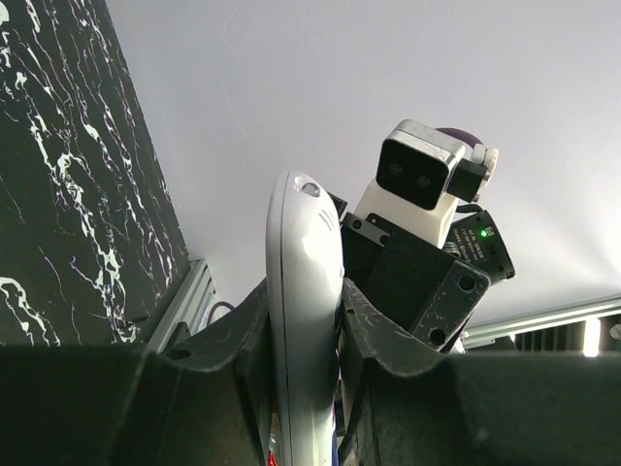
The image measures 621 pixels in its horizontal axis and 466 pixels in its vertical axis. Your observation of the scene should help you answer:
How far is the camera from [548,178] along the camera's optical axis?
2.458 ft

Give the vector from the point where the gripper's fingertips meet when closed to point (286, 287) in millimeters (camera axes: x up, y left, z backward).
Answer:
(6, 4, 54)

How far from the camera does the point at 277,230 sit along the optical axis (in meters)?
0.094

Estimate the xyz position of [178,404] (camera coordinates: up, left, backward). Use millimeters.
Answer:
(-20, 16, -44)

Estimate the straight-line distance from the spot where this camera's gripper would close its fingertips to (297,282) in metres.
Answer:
0.055

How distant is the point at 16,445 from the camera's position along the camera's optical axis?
0.094ft

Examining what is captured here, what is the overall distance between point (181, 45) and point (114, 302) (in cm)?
44.5

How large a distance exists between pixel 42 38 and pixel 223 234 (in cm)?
43.4

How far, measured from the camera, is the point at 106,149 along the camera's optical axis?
46.0cm

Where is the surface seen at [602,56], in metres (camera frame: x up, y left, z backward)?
(0.322, -0.520, -0.672)

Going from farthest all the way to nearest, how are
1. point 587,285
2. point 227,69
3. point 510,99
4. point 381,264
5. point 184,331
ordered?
point 587,285, point 510,99, point 227,69, point 184,331, point 381,264

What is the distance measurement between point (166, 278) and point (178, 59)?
366mm

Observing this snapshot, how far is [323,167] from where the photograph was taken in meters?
0.717

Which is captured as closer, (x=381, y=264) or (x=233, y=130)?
(x=381, y=264)

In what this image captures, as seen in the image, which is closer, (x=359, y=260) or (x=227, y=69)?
(x=359, y=260)

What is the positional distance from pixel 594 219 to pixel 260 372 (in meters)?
0.929

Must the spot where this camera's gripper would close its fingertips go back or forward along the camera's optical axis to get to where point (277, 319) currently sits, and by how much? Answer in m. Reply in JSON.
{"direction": "back", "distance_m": 0.051}

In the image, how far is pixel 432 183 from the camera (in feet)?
0.715

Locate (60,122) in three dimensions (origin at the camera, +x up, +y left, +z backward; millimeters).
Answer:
(115, 255, -380)

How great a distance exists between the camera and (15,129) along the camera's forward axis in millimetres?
315

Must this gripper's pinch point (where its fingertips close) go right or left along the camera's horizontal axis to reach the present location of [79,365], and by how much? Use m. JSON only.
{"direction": "left", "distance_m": 0.018}

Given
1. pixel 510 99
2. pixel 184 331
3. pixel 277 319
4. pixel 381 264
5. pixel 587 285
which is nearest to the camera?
pixel 277 319

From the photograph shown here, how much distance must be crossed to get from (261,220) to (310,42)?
33.3cm

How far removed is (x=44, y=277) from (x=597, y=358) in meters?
0.376

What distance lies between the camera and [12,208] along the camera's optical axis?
0.966ft

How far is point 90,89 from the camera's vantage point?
17.80 inches
